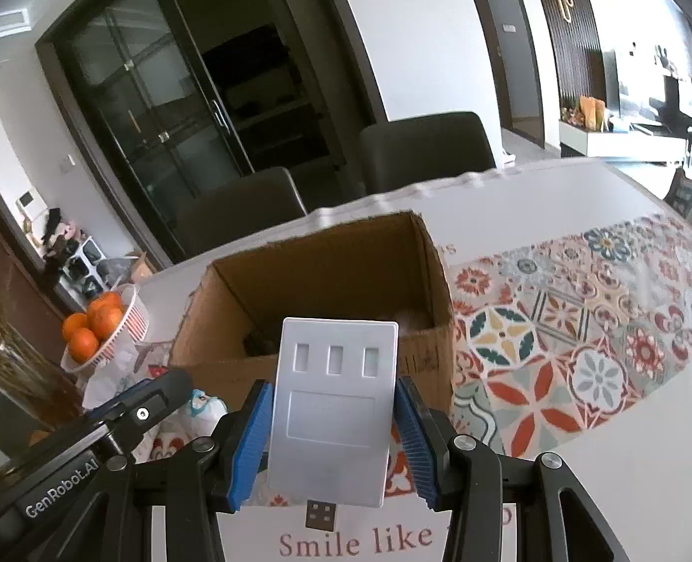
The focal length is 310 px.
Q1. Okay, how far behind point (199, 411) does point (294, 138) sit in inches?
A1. 108.1 inches

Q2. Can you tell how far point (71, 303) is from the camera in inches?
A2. 54.6 inches

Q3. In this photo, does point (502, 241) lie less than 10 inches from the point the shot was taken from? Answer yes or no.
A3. no

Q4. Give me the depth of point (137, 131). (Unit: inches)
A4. 48.4 inches

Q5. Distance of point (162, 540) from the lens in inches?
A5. 8.4 inches

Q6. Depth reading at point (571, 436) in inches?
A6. 8.1 inches

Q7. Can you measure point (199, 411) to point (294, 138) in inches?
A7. 125.3 inches

